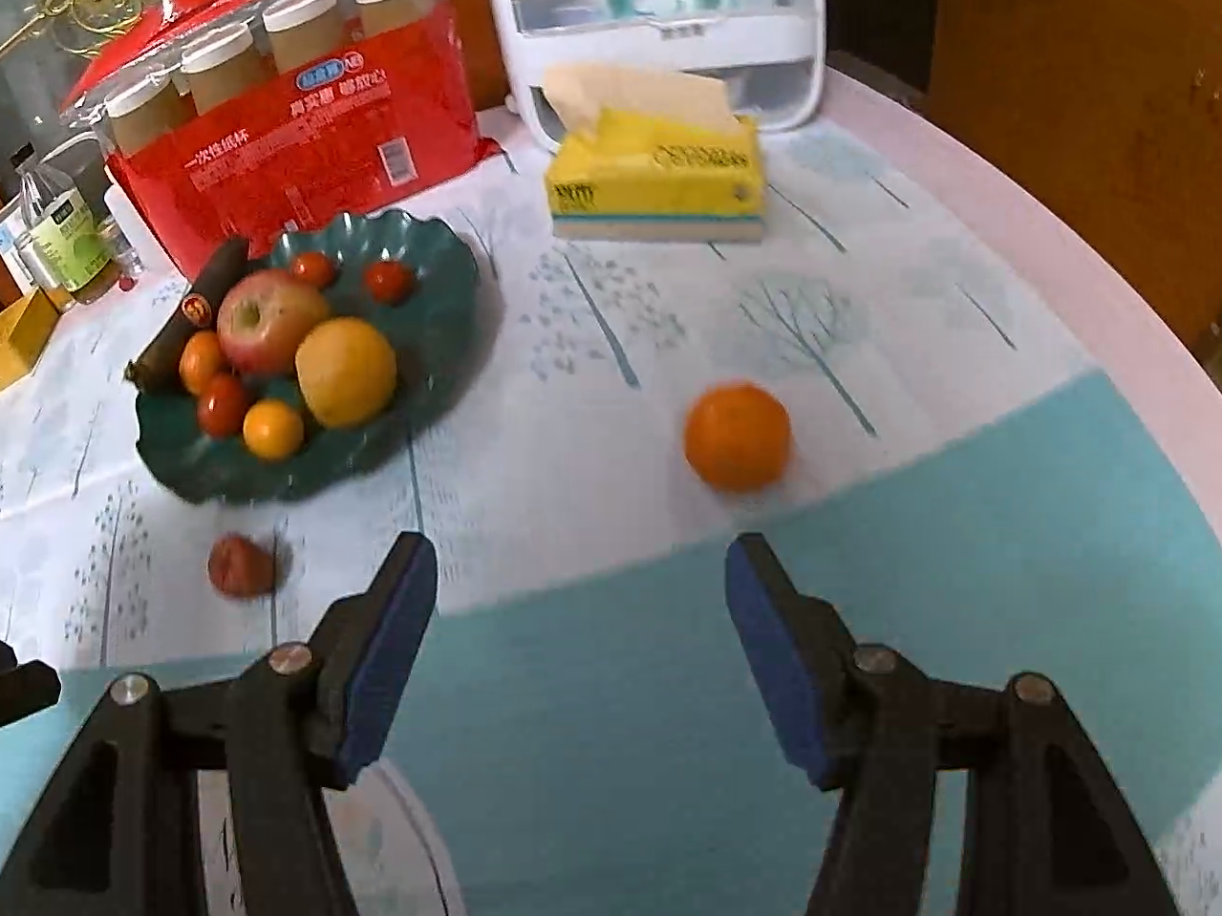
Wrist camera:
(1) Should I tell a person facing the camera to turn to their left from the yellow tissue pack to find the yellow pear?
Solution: No
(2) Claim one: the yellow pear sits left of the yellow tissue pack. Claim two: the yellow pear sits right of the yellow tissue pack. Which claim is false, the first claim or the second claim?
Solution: The second claim
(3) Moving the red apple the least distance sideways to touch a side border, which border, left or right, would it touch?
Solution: Left
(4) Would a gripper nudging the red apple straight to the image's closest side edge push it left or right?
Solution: Left
